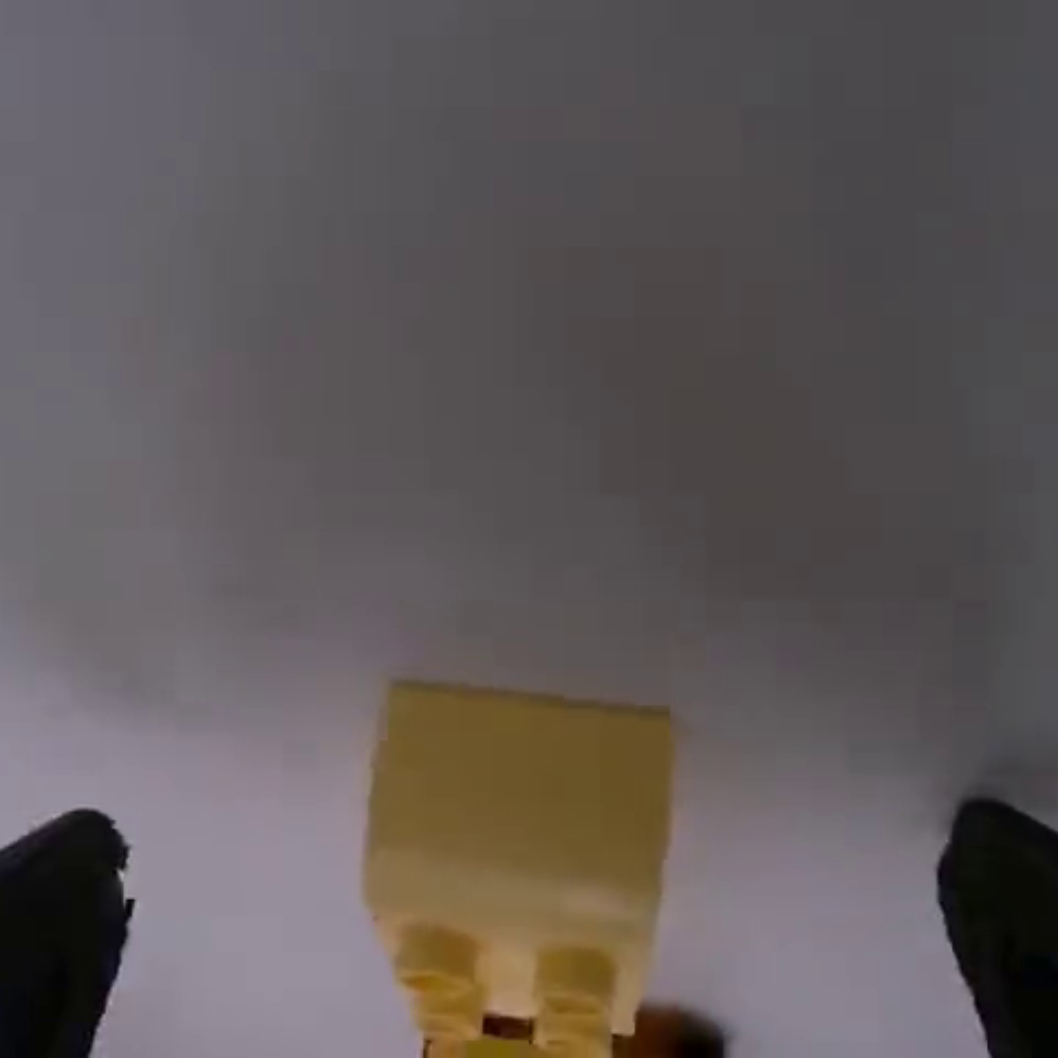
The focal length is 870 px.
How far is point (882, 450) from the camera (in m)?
0.07
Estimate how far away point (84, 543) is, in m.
0.09
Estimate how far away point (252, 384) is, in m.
0.07
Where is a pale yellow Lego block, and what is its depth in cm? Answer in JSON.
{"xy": [519, 805], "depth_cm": 9.2}
